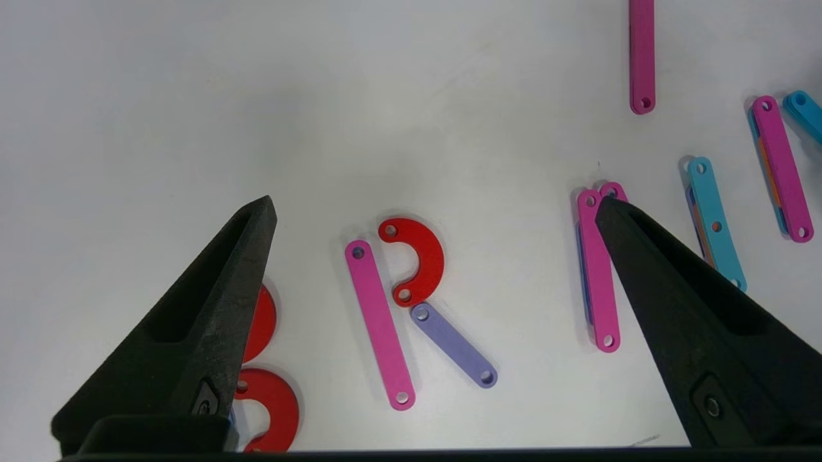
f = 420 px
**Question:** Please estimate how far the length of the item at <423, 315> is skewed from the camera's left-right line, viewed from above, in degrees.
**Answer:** 45

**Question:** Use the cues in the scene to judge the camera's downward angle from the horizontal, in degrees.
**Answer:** 84

